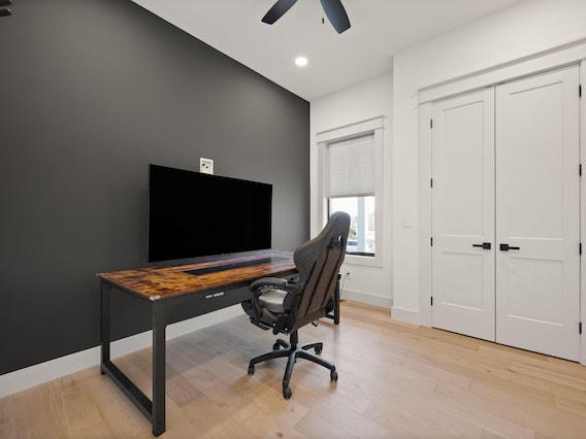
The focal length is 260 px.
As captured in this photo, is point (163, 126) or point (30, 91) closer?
point (30, 91)

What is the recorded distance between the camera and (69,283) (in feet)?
6.71

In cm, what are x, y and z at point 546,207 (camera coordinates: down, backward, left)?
(-10, -215, -219)

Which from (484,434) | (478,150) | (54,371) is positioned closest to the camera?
(484,434)

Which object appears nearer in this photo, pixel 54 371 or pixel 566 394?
pixel 566 394

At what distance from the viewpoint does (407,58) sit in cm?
291

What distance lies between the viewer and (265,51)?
299cm

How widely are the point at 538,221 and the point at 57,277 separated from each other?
12.8 feet

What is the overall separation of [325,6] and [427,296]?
286 cm

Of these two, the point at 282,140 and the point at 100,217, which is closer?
the point at 100,217

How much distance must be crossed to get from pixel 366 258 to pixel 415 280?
843 mm

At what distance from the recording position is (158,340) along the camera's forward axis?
1478 mm

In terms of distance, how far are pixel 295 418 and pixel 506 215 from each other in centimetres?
244

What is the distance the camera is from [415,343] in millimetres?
2424

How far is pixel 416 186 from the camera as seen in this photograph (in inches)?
113

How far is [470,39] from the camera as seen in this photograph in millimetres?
2485

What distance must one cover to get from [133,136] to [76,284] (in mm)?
1289

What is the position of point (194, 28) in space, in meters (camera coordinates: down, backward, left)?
(-1.92, -2.68, 0.97)

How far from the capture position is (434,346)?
2.36 metres

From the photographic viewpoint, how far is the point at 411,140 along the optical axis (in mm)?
2907

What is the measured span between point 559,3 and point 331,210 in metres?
3.15

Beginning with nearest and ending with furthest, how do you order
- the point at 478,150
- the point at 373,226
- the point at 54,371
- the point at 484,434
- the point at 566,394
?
1. the point at 484,434
2. the point at 566,394
3. the point at 54,371
4. the point at 478,150
5. the point at 373,226

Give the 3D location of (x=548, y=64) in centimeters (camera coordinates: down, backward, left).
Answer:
(-132, -211, -217)
